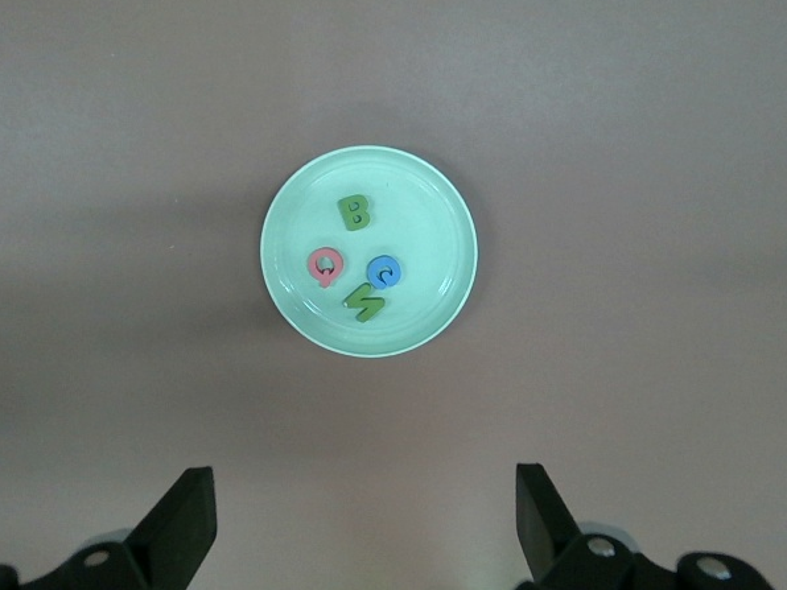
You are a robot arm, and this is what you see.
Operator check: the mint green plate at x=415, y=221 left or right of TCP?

right

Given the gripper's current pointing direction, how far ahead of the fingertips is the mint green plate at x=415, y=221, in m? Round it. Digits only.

0.33

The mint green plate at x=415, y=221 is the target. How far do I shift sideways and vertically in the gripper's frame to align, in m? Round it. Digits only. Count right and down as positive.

0.03, -0.09

